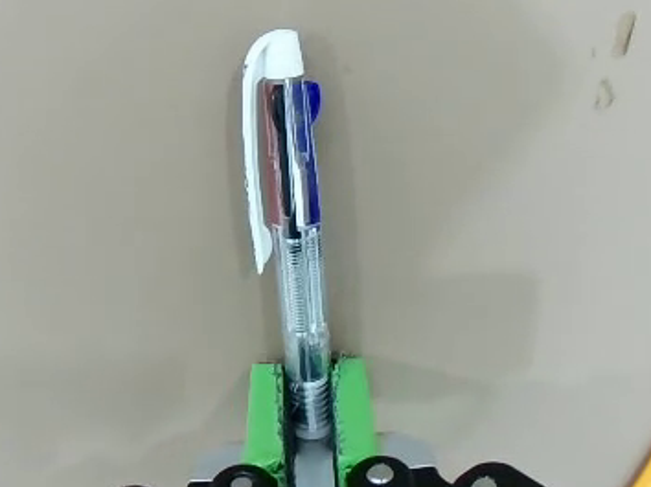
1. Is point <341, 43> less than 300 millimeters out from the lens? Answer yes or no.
yes
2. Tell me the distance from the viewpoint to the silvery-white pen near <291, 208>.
I'd estimate 129 millimeters.
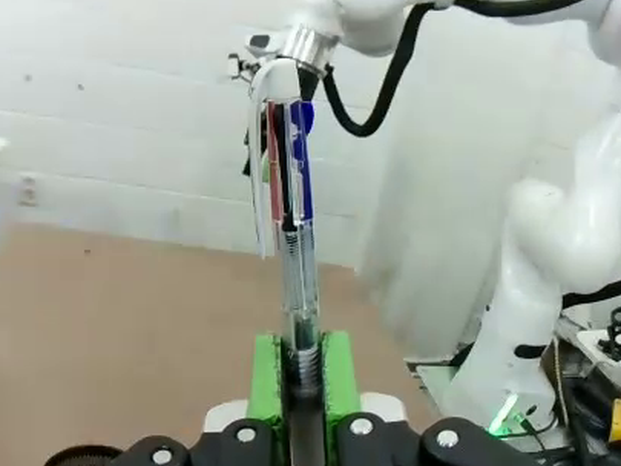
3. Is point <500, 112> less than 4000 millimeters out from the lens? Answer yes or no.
yes
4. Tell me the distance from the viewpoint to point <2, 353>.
I'd estimate 544 millimeters.
